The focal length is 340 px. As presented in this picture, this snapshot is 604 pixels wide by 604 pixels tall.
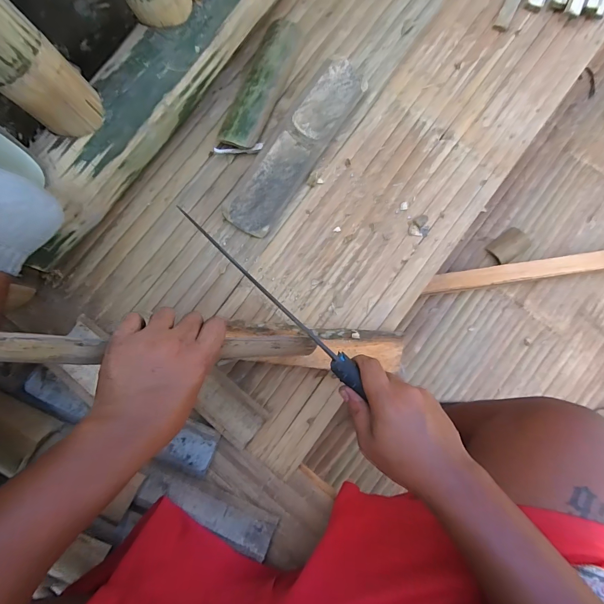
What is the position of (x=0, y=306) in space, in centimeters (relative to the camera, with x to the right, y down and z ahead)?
(-31.6, 0.4, 35.3)

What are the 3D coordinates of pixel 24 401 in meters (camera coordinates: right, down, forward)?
(-0.373, 0.134, 0.453)

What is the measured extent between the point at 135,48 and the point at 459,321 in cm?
88.6

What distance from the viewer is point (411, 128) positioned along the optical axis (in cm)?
50.5

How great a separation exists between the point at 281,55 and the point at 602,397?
108.8 centimetres

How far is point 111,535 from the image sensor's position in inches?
15.83

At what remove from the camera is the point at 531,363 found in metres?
0.897

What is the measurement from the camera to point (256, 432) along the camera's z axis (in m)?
0.455

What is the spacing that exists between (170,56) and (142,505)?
0.567m

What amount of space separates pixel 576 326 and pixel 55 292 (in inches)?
46.17

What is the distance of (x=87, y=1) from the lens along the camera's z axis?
4.633ft

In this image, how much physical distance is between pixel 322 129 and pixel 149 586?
59.0 centimetres

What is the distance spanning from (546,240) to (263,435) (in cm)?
94.4

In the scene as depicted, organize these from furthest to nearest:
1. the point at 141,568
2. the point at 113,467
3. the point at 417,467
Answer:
the point at 141,568, the point at 417,467, the point at 113,467

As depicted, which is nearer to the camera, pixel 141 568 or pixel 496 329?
pixel 141 568

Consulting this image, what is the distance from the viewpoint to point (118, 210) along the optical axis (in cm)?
50.0

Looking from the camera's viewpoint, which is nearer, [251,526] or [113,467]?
[113,467]

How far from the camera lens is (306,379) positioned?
0.462 m

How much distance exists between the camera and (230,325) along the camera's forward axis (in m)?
0.436

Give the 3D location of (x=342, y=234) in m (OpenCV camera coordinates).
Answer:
(0.059, -0.099, 0.490)

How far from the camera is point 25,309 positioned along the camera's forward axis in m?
0.487

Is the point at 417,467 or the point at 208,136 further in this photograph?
the point at 208,136

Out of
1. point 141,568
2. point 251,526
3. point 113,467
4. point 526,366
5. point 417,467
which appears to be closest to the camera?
point 113,467
